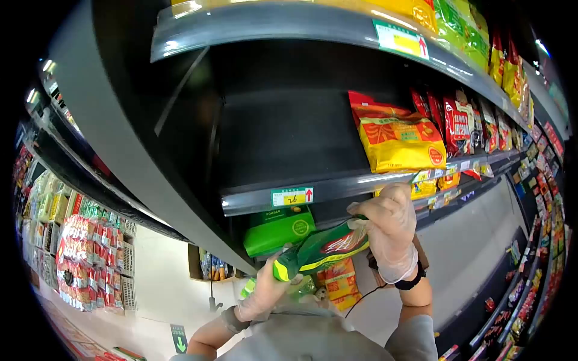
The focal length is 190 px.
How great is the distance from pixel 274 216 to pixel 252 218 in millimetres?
75

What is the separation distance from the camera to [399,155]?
0.377m

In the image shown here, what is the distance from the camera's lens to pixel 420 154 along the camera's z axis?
37.0 cm

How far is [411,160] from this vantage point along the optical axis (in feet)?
1.213

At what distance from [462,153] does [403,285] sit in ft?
1.816

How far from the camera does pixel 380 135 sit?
1.361 ft

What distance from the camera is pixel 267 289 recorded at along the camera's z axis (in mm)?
301

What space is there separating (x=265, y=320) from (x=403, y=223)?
35.5cm

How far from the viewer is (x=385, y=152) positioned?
1.258ft

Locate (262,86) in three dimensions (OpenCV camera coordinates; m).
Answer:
(-0.103, -0.308, 0.532)

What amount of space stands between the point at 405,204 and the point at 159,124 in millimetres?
384

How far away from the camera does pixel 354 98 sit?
0.554 meters

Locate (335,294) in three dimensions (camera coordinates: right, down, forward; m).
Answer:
(0.293, 0.808, 1.138)

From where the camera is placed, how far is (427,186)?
0.710 meters

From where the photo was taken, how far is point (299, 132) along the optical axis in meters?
0.489

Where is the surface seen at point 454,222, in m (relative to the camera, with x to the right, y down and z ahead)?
(1.595, 0.405, 1.294)
